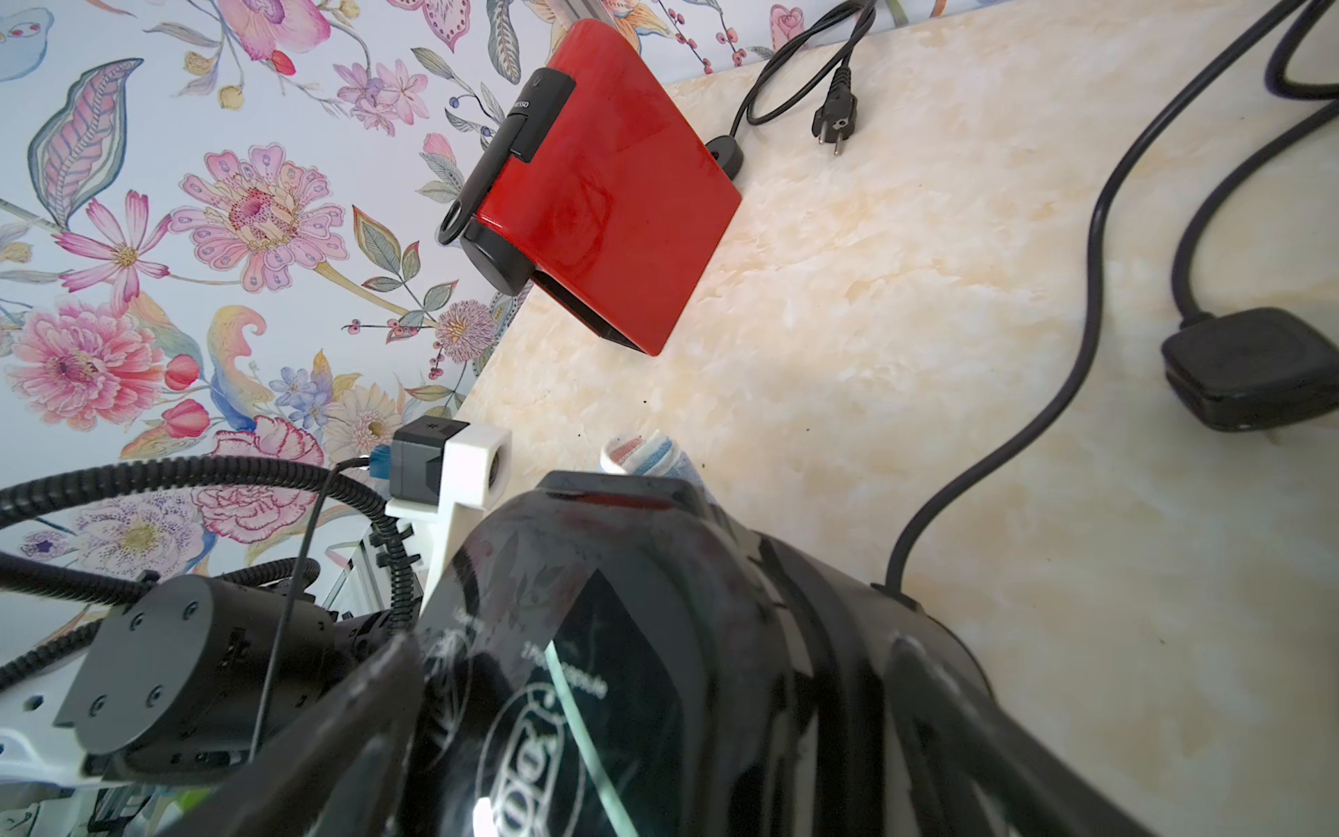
Determine whether the red coffee machine is narrower than 52 cm. (yes/no)
yes
Give the depth of the red coffee machine relative to the camera. Give it in cm. Round it.
around 39 cm
